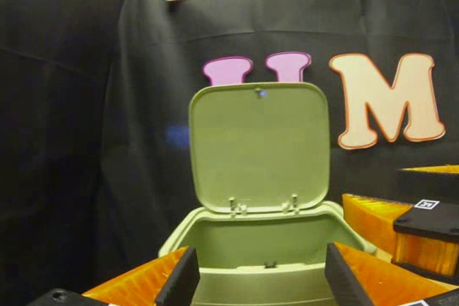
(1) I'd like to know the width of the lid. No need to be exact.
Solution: 19 cm
